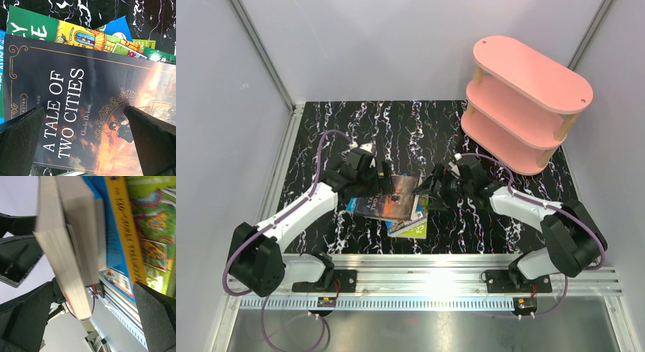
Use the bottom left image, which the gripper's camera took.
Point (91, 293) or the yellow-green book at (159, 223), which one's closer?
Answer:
The yellow-green book at (159, 223) is closer.
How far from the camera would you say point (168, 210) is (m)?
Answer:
I'd say 0.137 m.
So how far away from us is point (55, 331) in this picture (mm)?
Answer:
Point (55, 331) sits about 2392 mm away.
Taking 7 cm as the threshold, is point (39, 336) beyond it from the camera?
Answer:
yes
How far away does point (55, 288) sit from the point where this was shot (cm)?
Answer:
Its depth is about 46.4 cm.
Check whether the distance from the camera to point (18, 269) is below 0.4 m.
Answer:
yes
